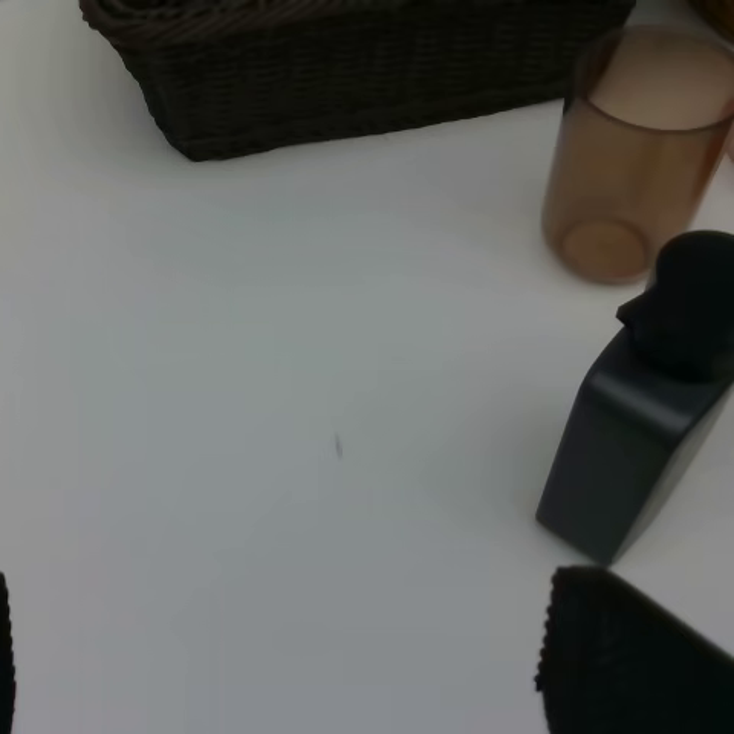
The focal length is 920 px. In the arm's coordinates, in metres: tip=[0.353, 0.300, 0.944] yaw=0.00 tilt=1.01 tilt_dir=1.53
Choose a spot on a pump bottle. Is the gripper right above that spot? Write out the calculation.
Pump bottle: at (646, 436)
Where the gripper would land: below the picture
Gap right in the picture ≈ 0.123 m
Gap up in the picture ≈ 0.098 m
Picture right, in the arm's axes = (cos(yaw), sin(yaw)) = (cos(0.00), sin(0.00)) = (1.000, 0.000)
Picture up, in the arm's axes = (-sin(yaw), cos(yaw)) = (0.000, 1.000)
Move = gap right × picture right + gap up × picture up = 0.123 × (1.000, 0.000) + 0.098 × (0.000, 1.000) = (0.123, 0.098) m
Target = tip + move = (0.353, 0.300) + (0.123, 0.098) = (0.476, 0.398) m
Distance to move = √(0.123² + 0.098²) = 0.157 m
Lined up (within 0.02 m)? 0.157 ≥ 0.02, so no
